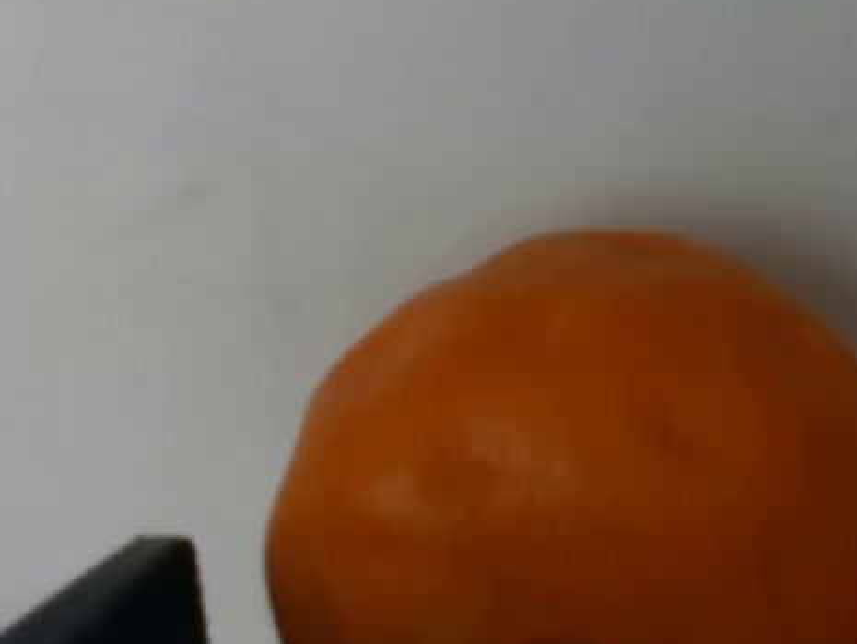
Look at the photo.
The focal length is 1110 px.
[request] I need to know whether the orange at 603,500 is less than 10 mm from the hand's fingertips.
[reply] No.
